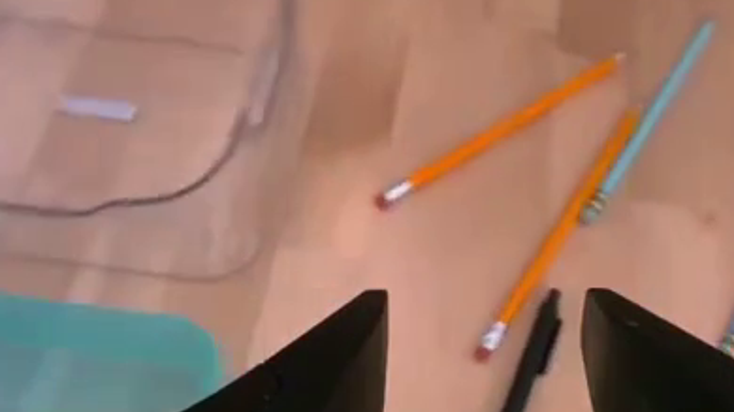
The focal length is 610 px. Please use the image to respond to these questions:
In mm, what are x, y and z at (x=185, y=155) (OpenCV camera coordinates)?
(-98, -28, 345)

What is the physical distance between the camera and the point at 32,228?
12.89 inches

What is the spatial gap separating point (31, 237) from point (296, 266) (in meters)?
0.134

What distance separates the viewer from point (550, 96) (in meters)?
0.355

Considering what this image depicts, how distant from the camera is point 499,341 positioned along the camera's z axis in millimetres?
291

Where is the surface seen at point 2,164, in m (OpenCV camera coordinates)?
(-0.192, -0.022, 0.345)

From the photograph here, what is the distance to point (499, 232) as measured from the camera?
1.047 ft

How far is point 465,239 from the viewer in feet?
1.043

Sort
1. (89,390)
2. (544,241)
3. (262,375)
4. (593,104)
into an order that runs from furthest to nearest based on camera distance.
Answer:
(593,104), (544,241), (89,390), (262,375)

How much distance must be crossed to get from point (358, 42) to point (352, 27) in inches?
0.50

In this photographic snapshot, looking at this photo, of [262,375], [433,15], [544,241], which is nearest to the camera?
[262,375]

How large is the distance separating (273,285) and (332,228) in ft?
0.136

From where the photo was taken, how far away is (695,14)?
0.387m

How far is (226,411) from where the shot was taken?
6.5cm

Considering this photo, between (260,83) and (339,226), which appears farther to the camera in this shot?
(260,83)

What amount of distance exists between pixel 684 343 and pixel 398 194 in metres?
0.252

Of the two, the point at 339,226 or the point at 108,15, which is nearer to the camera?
the point at 339,226

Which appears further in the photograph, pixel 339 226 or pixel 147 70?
pixel 147 70

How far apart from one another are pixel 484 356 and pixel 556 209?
0.302 feet

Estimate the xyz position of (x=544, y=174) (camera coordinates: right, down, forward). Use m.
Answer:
(0.100, -0.018, 0.335)

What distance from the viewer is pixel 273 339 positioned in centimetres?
29.7

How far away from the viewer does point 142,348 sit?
0.294m

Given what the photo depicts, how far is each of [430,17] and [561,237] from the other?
168mm
